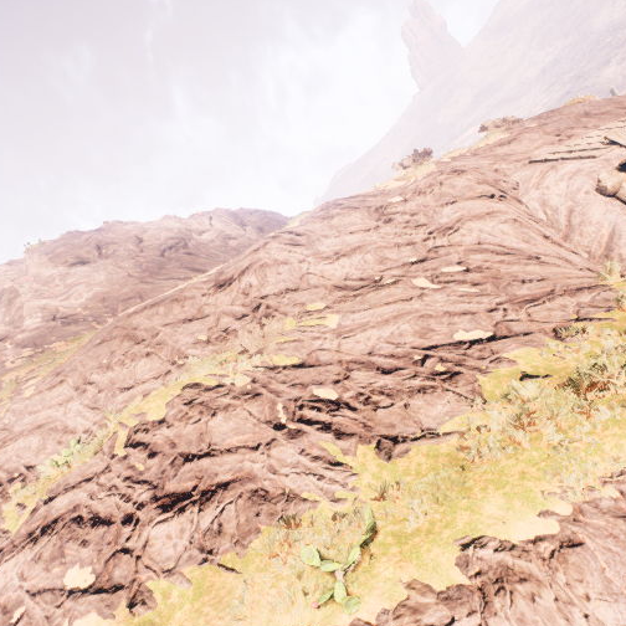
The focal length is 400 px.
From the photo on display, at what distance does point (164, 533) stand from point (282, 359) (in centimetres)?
345

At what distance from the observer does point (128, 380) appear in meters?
9.75

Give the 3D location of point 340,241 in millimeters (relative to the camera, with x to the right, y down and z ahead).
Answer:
(732, -1956, 11235)

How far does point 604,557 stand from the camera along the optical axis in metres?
2.96

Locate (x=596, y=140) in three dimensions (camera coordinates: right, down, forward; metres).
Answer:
(7.62, -4.62, 11.69)

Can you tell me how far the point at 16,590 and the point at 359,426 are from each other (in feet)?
17.6

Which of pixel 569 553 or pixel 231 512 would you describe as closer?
pixel 569 553

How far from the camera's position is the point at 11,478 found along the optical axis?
8297mm

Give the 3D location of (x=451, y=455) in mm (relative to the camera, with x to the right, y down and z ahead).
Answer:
(1623, 1693, 4769)

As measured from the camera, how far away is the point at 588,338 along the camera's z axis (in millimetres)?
5958

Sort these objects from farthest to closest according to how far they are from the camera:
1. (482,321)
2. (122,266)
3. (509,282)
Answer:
1. (122,266)
2. (509,282)
3. (482,321)

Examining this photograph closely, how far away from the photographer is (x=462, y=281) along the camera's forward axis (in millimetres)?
8270

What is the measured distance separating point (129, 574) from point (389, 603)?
346cm

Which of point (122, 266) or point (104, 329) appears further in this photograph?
point (122, 266)

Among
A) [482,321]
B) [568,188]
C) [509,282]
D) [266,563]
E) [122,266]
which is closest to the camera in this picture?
[266,563]

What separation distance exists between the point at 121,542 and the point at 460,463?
4550 mm

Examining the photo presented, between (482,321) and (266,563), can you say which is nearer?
(266,563)

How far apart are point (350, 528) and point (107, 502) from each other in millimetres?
3966

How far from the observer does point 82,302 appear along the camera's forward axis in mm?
25383

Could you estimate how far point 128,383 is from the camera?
9.67m

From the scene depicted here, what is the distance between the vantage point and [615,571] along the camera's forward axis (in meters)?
2.89

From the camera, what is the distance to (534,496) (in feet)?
11.6

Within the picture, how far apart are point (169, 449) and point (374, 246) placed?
283 inches
